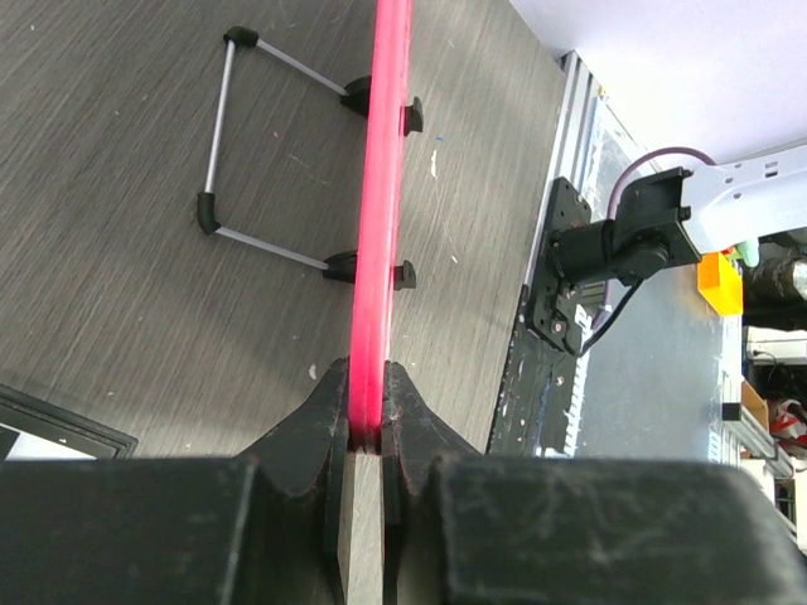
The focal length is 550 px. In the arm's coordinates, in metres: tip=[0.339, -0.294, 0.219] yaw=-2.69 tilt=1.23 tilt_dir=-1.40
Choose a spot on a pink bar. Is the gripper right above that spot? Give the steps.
Pink bar: pixel (382, 182)
Going straight down, the gripper lands at: (146, 412)
Gap right in the picture ≈ -0.031 m (measured in the arm's xy plane; from this camera angle, the point appears right of the landing spot)
Gap up in the picture ≈ 0.027 m
Picture right, in the arm's axes = (cos(yaw), sin(yaw)) = (cos(-2.69), sin(-2.69)) = (-0.900, -0.436)
Picture up, in the arm's axes = (-sin(yaw), cos(yaw)) = (0.436, -0.900)
Move = gap right · picture right + gap up · picture up = -0.031 · (-0.900, -0.436) + 0.027 · (0.436, -0.900) = (0.040, -0.011) m
New position = tip + move = (0.339, -0.294) + (0.040, -0.011) = (0.379, -0.305) m
Length of the move = √(0.040² + (-0.011)²) = 0.041 m
Lined up (within 0.02 m)? 0.041 ≥ 0.02, so no
